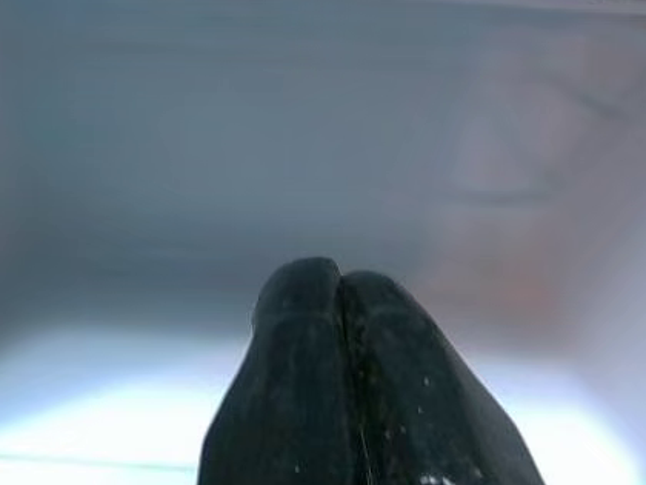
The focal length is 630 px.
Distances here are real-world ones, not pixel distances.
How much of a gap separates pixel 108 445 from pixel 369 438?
24.5cm

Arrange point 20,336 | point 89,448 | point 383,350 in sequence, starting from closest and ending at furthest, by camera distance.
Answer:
point 383,350 → point 89,448 → point 20,336

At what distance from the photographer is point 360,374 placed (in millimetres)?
71

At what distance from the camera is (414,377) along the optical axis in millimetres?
67

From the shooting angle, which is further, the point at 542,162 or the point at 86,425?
the point at 542,162

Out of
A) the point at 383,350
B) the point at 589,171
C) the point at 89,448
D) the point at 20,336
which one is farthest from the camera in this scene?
the point at 589,171

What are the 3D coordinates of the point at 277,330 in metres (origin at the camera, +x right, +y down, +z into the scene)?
(-0.005, 0.010, 0.071)

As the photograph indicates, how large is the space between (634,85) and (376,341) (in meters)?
0.309

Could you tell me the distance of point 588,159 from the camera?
370 mm

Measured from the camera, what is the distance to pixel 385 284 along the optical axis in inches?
3.31

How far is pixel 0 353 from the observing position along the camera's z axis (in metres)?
0.310

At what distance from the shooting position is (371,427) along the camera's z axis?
0.215 feet

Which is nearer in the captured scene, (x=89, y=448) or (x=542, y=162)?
(x=89, y=448)

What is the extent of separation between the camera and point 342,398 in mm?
65

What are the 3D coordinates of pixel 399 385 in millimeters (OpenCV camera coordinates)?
(8, 15, 67)

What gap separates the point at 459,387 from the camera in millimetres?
67

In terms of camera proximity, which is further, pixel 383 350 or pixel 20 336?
pixel 20 336

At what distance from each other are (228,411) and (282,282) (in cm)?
2.6

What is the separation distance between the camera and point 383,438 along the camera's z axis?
0.208ft

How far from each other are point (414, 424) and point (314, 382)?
0.011 m

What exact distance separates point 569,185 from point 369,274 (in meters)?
0.330

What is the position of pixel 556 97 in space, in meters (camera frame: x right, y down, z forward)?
(0.130, -0.081, 0.354)
